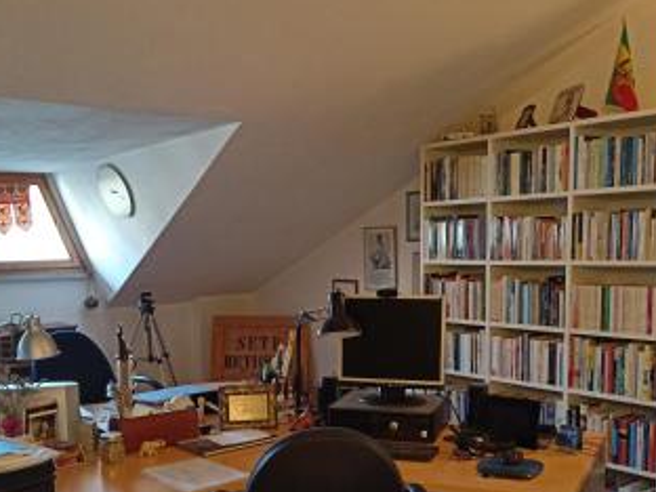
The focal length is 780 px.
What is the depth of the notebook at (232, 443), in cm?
274.8
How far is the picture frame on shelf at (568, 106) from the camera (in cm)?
381.6
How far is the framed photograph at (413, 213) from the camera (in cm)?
482.0
